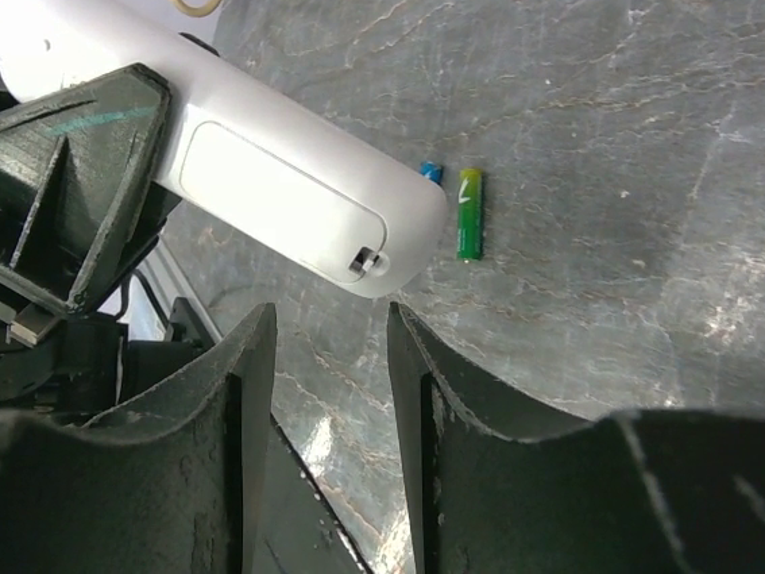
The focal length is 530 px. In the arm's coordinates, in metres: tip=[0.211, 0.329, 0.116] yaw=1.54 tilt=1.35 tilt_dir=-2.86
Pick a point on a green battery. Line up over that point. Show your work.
Green battery: at (470, 201)
Where the gripper would land: (545, 342)
Gap right in the image: about -0.022 m
Gap up in the image: about 0.065 m
Image right, in the arm's axes = (cos(yaw), sin(yaw)) = (cos(1.54), sin(1.54)) = (0.031, 1.000)
Image up, in the arm's axes = (-sin(yaw), cos(yaw)) = (-1.000, 0.031)
Move = gap right * image right + gap up * image up = -0.022 * (0.031, 1.000) + 0.065 * (-1.000, 0.031) = (-0.066, -0.020) m
New position = tip + move = (0.211, 0.329) + (-0.066, -0.020) = (0.145, 0.309) m
Distance to move = sqrt((-0.066)^2 + (-0.020)^2) = 0.069 m
Lined up before the move (within 0.02 m)? 0.069 >= 0.02, so no
